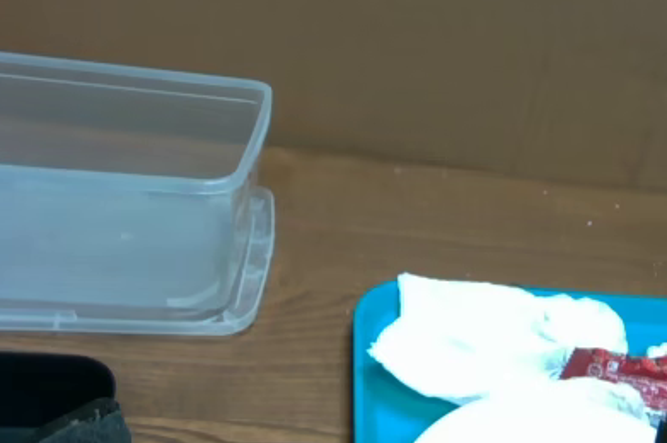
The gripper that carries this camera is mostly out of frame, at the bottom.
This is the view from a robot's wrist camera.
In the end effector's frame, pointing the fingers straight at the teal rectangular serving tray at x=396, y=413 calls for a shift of 0.1 centimetres right and 15.0 centimetres down.
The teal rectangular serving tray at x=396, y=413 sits 22.0 centimetres from the gripper's fingertips.
